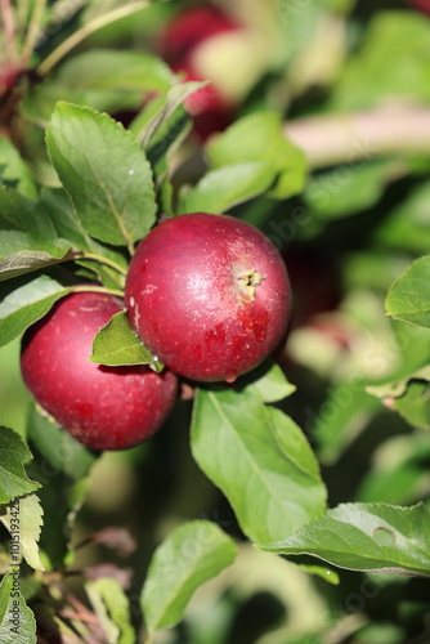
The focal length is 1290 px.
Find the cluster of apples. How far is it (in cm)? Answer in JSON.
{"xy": [173, 316], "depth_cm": 48.7}
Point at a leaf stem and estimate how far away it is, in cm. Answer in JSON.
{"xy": [104, 262], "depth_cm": 52.1}
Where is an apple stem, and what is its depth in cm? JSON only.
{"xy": [98, 290], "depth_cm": 52.0}
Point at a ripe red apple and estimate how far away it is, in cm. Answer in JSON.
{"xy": [207, 295], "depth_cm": 48.5}
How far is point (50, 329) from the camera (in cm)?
51.2
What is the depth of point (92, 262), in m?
0.522
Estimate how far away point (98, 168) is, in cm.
50.3
